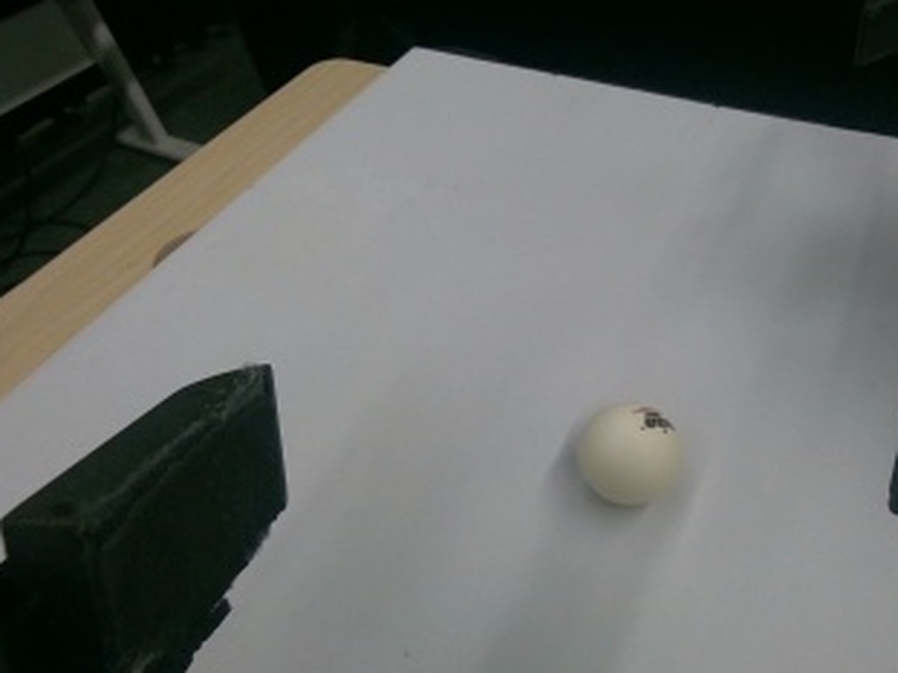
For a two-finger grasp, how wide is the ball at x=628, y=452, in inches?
That'd be about 1.6 inches.
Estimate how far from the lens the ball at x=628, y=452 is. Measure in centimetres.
The depth is 23.1 centimetres.
